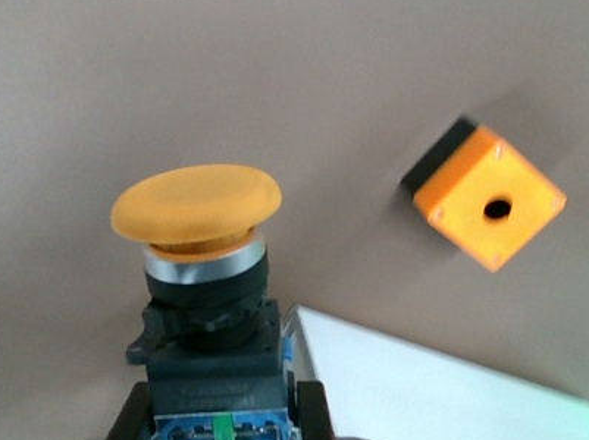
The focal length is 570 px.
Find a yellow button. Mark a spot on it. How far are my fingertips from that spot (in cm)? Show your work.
Where the fingertips would meet: at (227, 411), depth: about 16.4 cm
Yellow button: at (488, 198), depth: about 40.2 cm
Forward = object depth - fingertip depth = 40.2 - 16.4 = 23.8 cm
Right of the fingertips: about 16.9 cm
Down from the fingertips: about -6.4 cm
Straight-line distance = sqrt(forward^2 + right^2 + down^2) = sqrt(23.8^2 + 16.9^2 + (-6.4)^2) = 29.9 cm
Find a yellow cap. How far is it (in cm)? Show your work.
Location: (197, 206)
Opposite edges: (110, 221), (281, 196)
Size in pixels = sqrt((281 - 110)^2 + (221 - 196)^2) = 173 px
Actual size: about 4.1 cm
Depth = focal length * actual size / size in pixels = 570 * 4.1 / 173 = 13.5 cm
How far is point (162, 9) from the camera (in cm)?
38.3
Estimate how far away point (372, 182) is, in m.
0.46
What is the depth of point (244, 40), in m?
0.40
